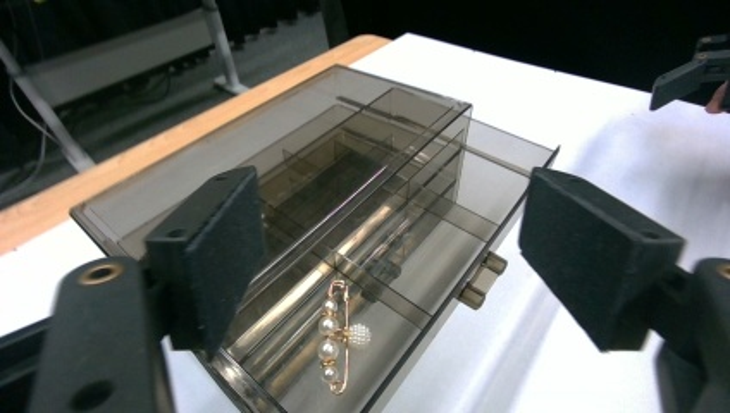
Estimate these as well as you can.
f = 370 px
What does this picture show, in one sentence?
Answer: Two dark gripper jaws are positioned around a smoky see-through organizer whose open drawer holds a gold pin with pearl-like beads.
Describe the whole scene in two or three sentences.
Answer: A smoky transparent box with an open, divided drawer sits on a white surface with a wooden edge, and a gold pin with pearl-like beads lies at the front of the drawer. Dark gripper jaws reach in from the left and right. The background is dark, with pale metal table legs at the upper left and another dark gripper-like part at the upper right.
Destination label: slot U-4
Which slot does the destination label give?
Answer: Slot U-4
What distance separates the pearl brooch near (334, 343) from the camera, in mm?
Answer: 179 millimeters
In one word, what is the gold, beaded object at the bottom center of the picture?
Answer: Brooch
